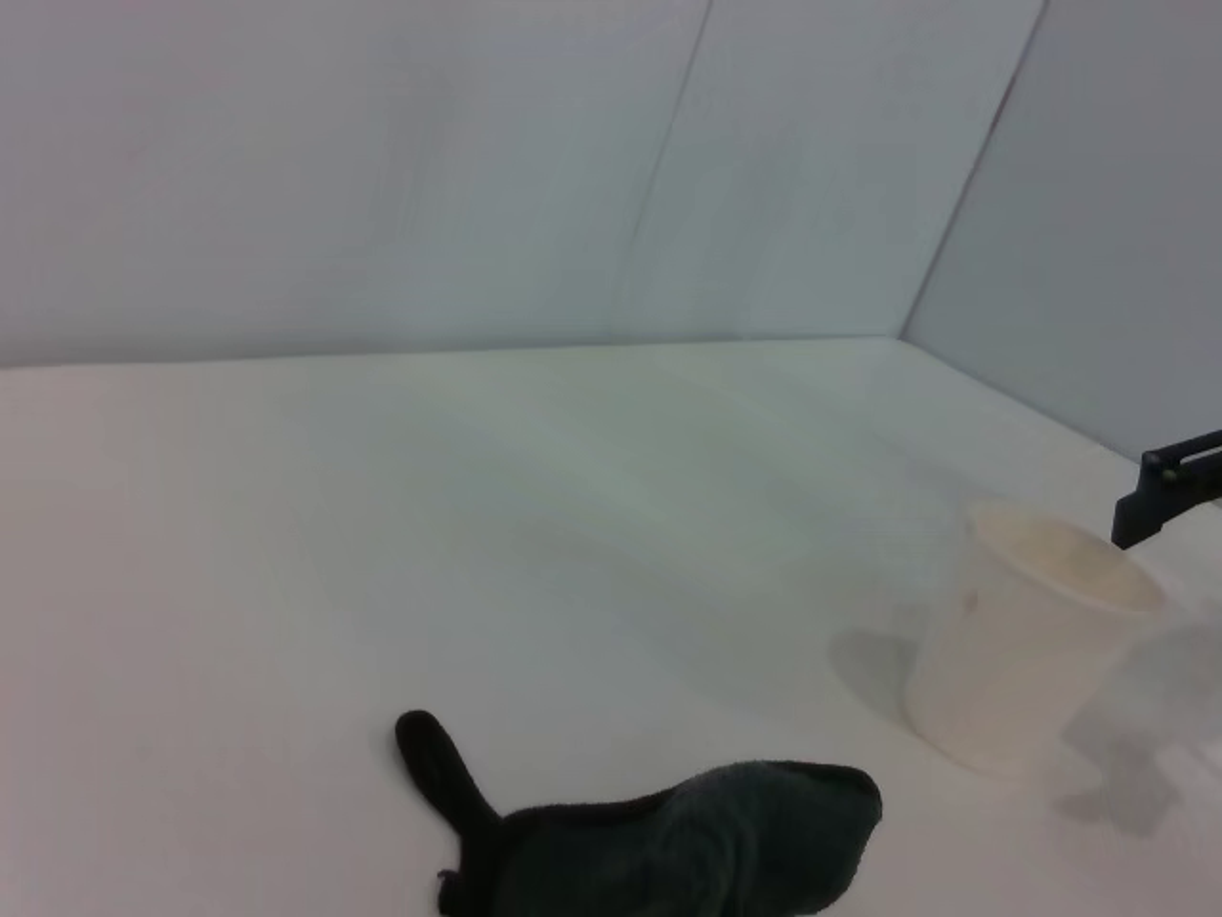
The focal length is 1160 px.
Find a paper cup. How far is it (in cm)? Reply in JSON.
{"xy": [1022, 640], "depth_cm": 39.6}
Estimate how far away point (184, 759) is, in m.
0.298
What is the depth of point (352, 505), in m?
0.440
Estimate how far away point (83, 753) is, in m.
0.289
